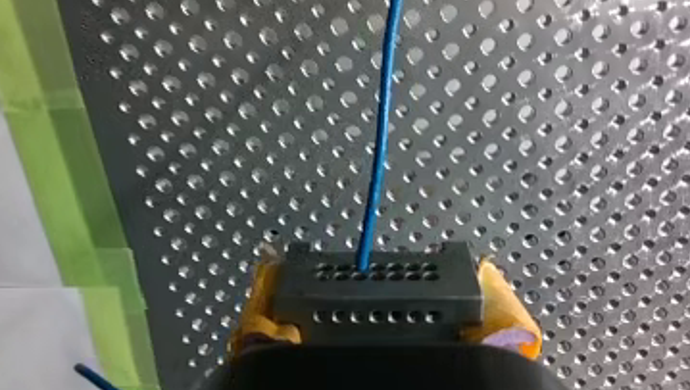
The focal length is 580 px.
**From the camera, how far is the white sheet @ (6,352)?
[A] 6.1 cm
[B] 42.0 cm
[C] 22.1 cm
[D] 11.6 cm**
B

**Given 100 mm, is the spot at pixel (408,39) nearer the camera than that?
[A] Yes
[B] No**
B

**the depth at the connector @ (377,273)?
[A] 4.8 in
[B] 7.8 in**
A

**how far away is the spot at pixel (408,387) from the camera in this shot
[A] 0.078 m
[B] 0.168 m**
A

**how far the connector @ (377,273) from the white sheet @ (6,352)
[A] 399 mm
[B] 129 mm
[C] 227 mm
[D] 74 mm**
A

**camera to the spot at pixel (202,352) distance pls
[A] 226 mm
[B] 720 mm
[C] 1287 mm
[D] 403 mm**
D

